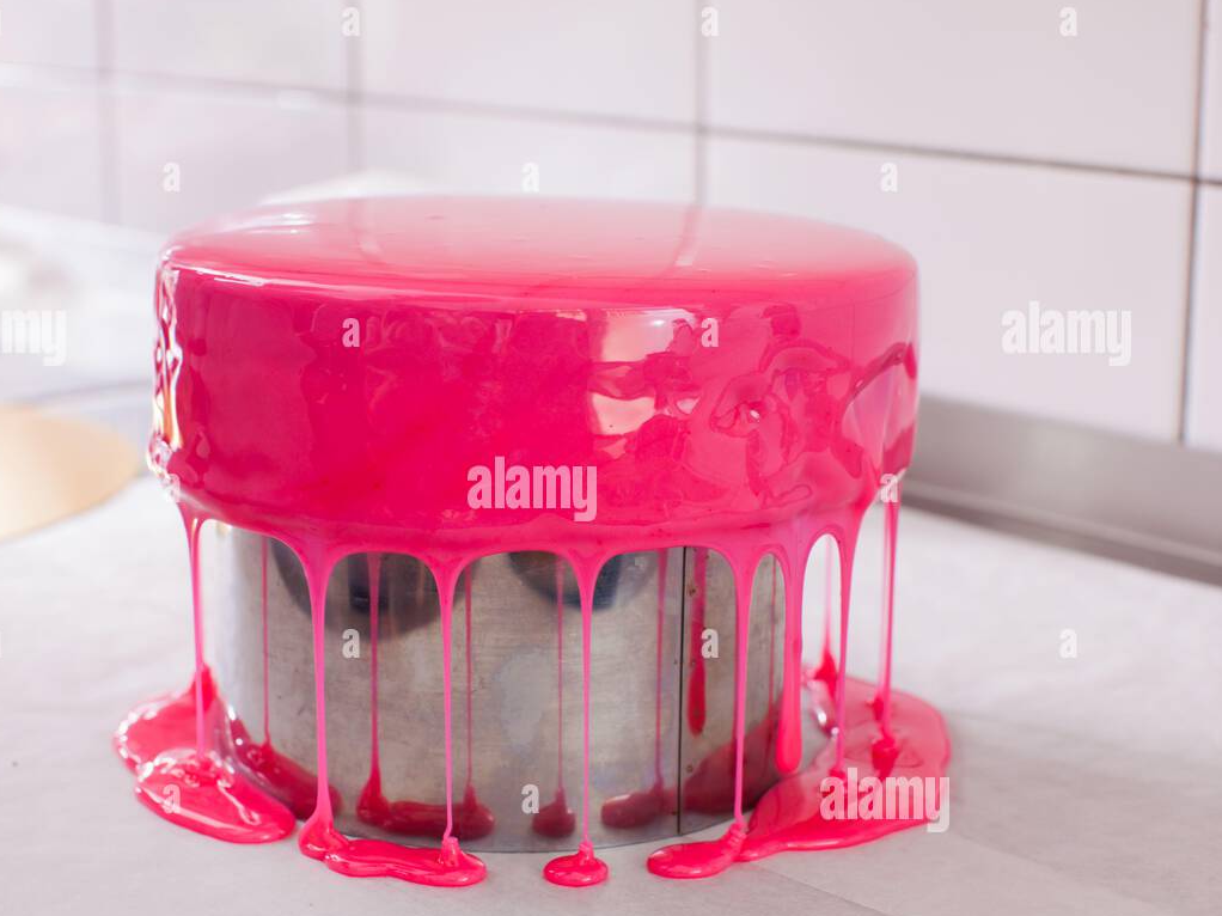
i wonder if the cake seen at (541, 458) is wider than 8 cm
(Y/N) Y.
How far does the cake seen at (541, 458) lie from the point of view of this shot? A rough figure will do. 63 cm.
